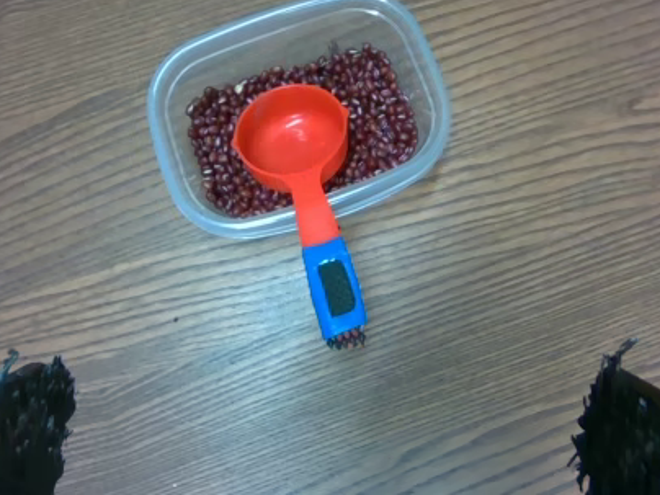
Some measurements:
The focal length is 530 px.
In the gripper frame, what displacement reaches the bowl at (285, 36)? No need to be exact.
left: 1 inch; up: 1 inch; forward: 10 inches
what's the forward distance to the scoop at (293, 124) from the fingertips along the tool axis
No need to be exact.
about 9 inches
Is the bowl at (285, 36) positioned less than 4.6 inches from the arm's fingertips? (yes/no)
no
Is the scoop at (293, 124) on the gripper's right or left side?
left
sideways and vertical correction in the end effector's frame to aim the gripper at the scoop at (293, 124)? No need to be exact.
1 inch left, then 1 inch down
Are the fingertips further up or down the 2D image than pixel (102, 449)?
up
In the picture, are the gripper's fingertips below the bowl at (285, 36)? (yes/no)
yes
